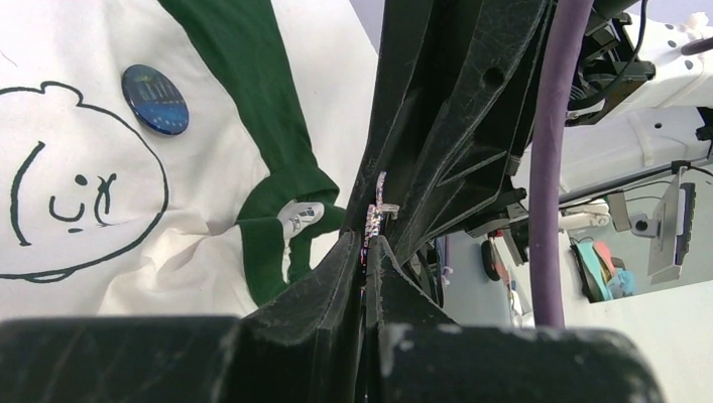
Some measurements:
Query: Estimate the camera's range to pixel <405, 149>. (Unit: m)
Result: 0.177 meters
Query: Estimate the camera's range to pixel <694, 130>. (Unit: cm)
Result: 41.3 centimeters
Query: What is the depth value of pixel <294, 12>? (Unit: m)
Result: 0.462 meters
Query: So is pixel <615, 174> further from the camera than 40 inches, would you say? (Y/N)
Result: N
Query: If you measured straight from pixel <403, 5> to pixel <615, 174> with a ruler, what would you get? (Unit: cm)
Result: 39.7 centimeters
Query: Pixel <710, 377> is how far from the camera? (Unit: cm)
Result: 201.1 centimeters
